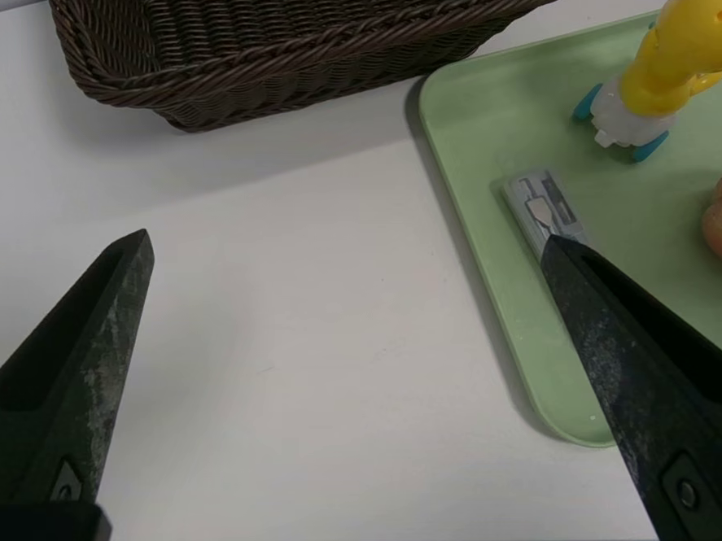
How far off is the spot at <707, 134> from the spot at <648, 204>? [millimeters]
Answer:
72 mm
Out of the spot at <520, 521> and the spot at <648, 204>, which one is the farther away?
Answer:
the spot at <648, 204>
How far do you reckon the spot at <133, 258> is from the spot at <412, 10>? [millimeters]
Answer:
245 mm
